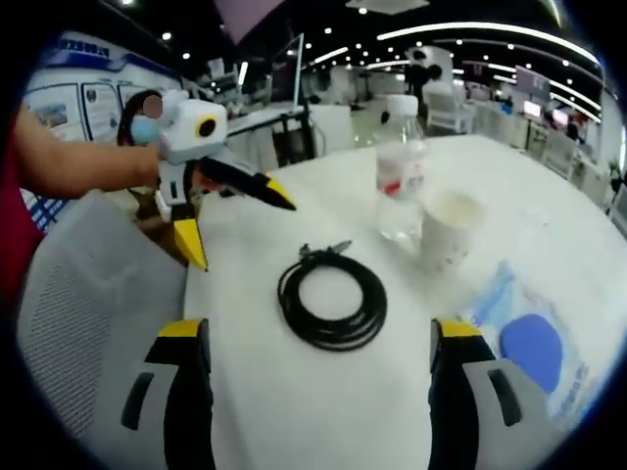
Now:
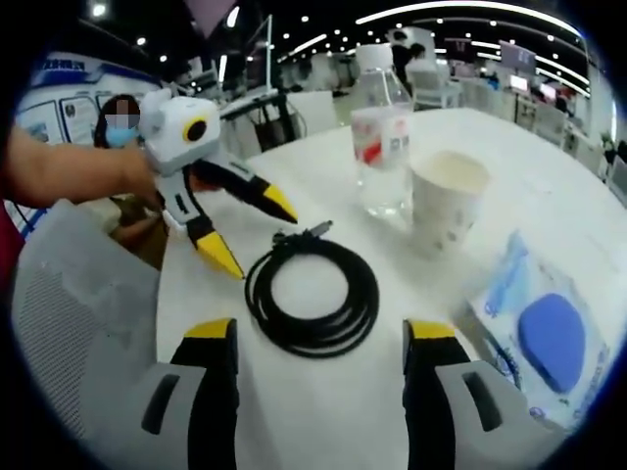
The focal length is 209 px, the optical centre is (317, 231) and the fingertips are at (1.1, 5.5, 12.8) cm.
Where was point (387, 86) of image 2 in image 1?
[410, 128]
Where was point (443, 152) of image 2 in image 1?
[450, 193]
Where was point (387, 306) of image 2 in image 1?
[393, 313]
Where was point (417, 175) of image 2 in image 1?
[427, 212]
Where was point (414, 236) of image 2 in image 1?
[421, 258]
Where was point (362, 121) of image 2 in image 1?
[387, 162]
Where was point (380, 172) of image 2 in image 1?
[397, 203]
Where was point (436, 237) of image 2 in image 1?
[437, 260]
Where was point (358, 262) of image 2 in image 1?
[372, 277]
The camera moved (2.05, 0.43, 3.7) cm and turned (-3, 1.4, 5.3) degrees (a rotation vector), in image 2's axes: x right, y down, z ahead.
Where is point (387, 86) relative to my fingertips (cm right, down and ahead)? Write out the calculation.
Match in image 1: (410, 128)
Lens distortion: too large to triangulate
Depth ≈ 13.9 cm
Right of the camera ≈ 5.9 cm
Down from the camera ≈ -12.4 cm
From the fingertips = (right, down, depth) − fingertips = (5.9, -12.4, 13.9) − (1.1, 5.5, 12.8) = (4.8, -17.9, 1.1) cm
Between the fingers? no
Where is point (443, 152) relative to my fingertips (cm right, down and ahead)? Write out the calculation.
Match in image 1: (450, 193)
Lens distortion: too large to triangulate
Depth ≈ 15.5 cm
Right of the camera ≈ 11.4 cm
Down from the camera ≈ -7.2 cm
From the fingertips = (right, down, depth) − fingertips = (11.4, -7.2, 15.5) − (1.1, 5.5, 12.8) = (10.3, -12.7, 2.7) cm
Between the fingers? no
